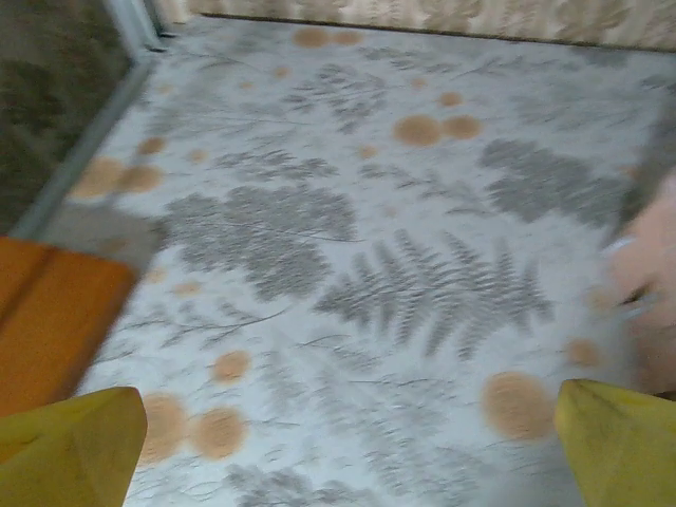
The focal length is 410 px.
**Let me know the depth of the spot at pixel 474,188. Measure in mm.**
332 millimeters.

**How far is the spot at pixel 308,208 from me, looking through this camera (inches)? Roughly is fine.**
13 inches.

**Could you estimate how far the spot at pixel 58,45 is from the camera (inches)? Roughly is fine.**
16 inches.

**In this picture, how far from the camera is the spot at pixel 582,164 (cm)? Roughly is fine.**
34 centimeters.

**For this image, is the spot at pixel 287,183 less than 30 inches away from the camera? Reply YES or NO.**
YES.

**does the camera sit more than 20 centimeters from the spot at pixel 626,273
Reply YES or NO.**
YES.

